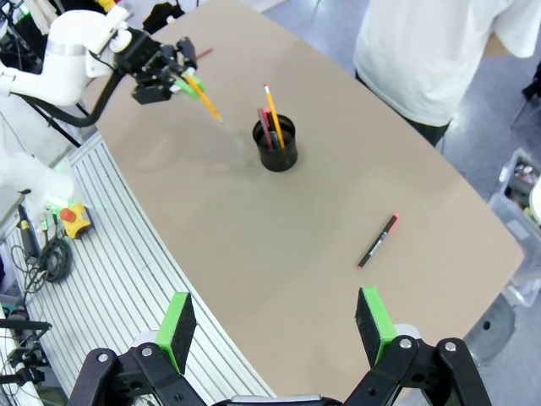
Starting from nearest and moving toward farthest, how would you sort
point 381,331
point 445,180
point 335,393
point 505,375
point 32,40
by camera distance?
point 381,331, point 335,393, point 445,180, point 505,375, point 32,40

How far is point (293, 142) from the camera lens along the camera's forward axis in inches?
22.97

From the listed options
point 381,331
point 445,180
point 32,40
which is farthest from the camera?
point 32,40

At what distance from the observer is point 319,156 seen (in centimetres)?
65.4

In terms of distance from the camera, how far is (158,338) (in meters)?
0.10

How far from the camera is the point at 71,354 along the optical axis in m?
0.71

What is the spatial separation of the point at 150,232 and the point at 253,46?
59.5 cm

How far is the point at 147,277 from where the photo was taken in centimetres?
76.1

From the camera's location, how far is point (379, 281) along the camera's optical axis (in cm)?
56.1

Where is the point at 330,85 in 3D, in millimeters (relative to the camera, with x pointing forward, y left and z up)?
(708, -145, 310)

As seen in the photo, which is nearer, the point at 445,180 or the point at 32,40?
the point at 445,180

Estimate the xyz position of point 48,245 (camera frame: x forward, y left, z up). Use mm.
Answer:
(776, 696, -108)

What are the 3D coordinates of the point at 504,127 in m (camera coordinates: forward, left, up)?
(1.583, -1.560, 0.562)

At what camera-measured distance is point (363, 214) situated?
0.60 m

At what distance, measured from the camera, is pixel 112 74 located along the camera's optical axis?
17.11 inches

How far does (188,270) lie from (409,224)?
1.528 ft

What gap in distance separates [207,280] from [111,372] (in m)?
0.53

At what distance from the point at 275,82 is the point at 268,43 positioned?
0.510ft

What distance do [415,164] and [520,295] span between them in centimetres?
131.1

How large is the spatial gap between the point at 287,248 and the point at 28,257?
867 millimetres

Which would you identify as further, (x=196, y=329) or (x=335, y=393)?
(x=196, y=329)

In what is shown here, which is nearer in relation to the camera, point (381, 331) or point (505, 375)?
point (381, 331)

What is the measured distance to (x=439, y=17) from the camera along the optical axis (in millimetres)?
490
